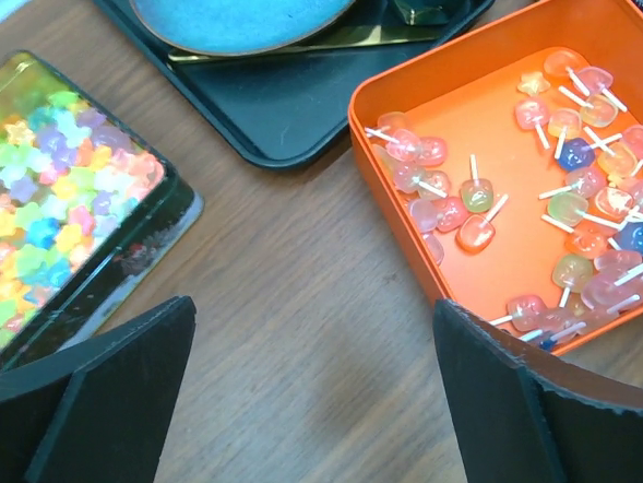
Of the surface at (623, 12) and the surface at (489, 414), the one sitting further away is the surface at (623, 12).
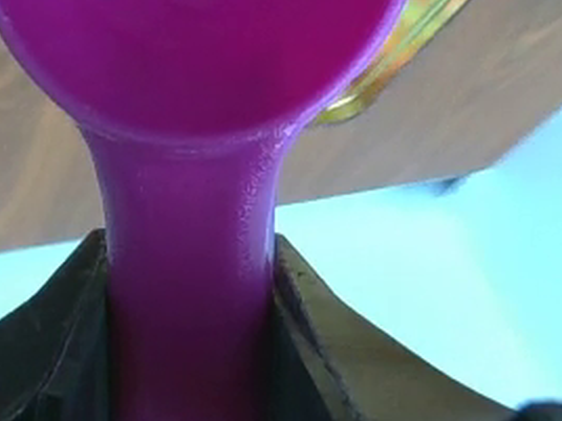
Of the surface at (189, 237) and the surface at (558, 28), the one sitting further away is the surface at (558, 28).
